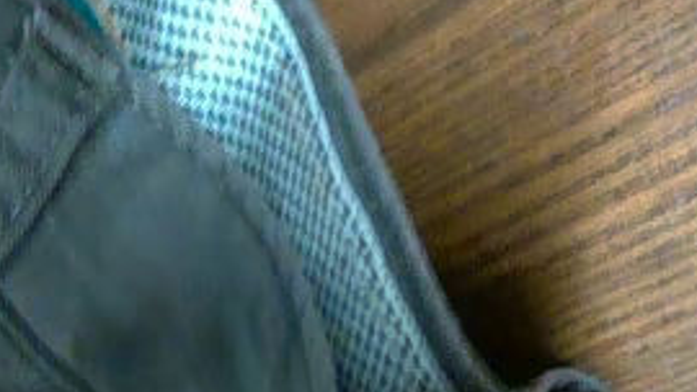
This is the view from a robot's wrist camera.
[INFO] point (649, 269) z-depth (millimeters): 90
[INFO] 3D distance between point (280, 375) and point (308, 380) (millimeters): 4
[INFO] closest between point (130, 362) and point (636, 107): point (636, 107)
[INFO] line length point (419, 47) to point (636, 107) (millimeters): 23
[INFO] point (37, 171) range from camera (millimeters): 101
[INFO] camera-to-point (308, 380) distance (millimeters): 98
[INFO] est. distance point (37, 171) to point (130, 362) (millimeters): 27
[INFO] point (280, 375) z-depth (millimeters): 99
